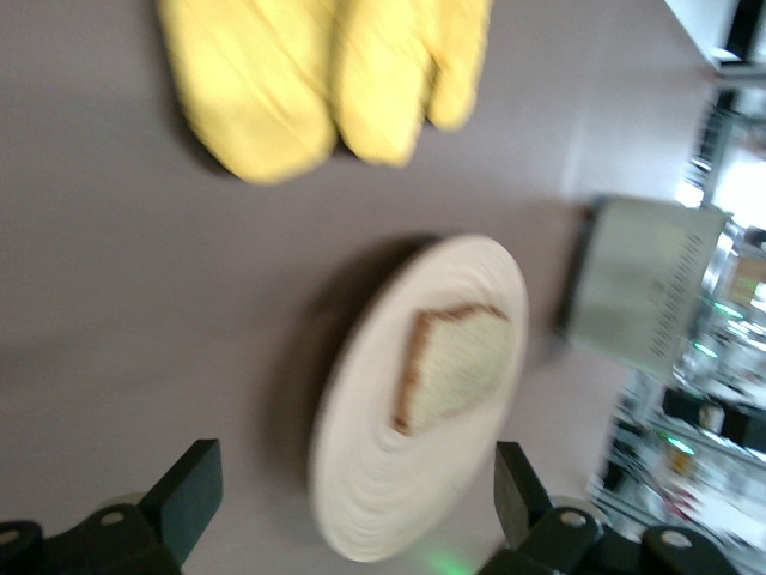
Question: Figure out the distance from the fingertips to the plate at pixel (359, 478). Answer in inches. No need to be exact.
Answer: I'd put it at 9in.

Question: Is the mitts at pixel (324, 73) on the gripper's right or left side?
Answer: For the mitts at pixel (324, 73), it's left.

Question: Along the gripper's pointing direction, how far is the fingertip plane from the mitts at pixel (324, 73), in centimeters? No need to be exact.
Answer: 10cm or so.

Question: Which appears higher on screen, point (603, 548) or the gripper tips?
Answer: The gripper tips are higher in the photo.

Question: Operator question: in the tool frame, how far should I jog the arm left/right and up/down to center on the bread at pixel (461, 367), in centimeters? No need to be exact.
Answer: Move the gripper 8cm to the right and 4cm down.

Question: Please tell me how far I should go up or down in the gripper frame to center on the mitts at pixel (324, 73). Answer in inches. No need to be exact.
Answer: Shift 7in up.

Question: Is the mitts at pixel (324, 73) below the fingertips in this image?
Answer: No.

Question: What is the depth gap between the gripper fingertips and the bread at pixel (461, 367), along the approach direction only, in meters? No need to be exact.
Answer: 0.29m from the fingertips.

